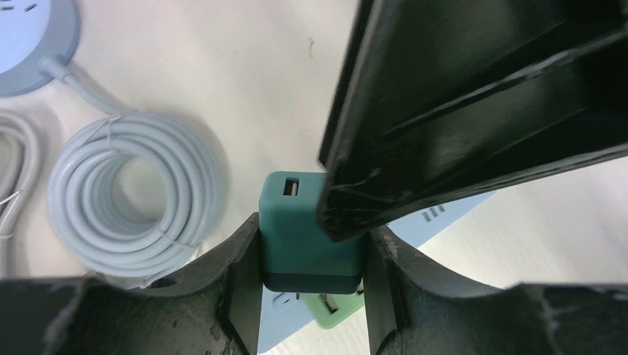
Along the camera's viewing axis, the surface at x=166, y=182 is 0.20 m out.
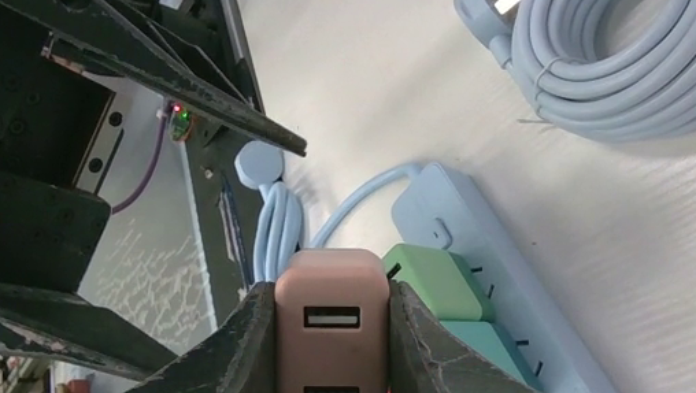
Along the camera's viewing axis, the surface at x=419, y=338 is 0.10 m out.
